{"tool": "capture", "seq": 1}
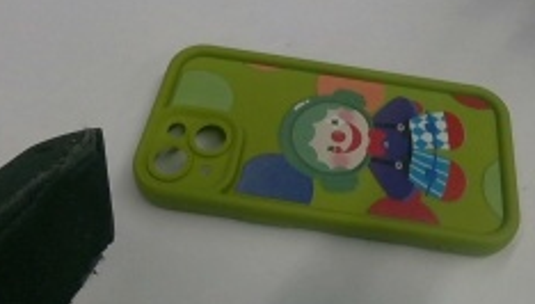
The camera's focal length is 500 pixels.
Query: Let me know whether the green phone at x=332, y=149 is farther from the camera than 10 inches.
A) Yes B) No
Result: B
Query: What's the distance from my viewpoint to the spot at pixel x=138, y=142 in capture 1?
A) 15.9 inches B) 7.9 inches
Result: B
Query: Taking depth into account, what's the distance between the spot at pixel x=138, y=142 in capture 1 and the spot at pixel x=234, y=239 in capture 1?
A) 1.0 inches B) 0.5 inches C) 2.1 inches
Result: C
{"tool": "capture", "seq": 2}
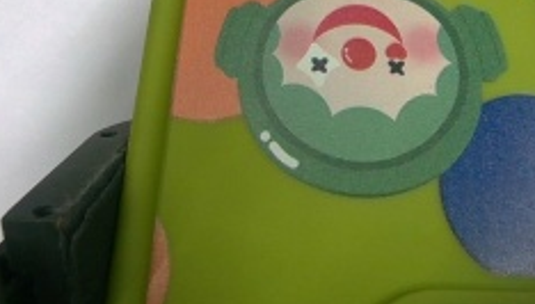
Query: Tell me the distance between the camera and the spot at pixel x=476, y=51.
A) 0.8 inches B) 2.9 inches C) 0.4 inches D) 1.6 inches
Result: B
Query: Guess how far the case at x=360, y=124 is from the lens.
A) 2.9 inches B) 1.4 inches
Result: A
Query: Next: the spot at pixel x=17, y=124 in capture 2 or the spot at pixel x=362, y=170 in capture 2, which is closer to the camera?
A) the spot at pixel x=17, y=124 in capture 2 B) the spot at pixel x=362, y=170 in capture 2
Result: B
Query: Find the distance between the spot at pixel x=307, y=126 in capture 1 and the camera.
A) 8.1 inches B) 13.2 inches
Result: A
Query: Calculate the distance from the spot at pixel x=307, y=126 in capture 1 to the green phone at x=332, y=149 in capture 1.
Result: 0.6 inches
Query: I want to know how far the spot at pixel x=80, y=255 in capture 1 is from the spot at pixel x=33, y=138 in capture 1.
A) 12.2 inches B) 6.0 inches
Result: B
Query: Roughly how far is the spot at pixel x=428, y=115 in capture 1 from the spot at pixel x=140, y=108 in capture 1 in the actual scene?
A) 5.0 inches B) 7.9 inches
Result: A
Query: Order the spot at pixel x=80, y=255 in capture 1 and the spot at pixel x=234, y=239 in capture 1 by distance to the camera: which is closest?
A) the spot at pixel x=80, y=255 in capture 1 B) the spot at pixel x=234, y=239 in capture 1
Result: A
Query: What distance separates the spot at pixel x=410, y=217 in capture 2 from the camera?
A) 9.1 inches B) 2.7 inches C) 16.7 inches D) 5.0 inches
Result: B
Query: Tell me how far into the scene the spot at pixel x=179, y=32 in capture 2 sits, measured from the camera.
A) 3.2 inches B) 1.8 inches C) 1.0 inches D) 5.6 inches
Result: A
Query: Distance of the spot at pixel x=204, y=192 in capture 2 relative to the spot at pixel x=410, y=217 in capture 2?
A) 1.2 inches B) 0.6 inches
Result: A
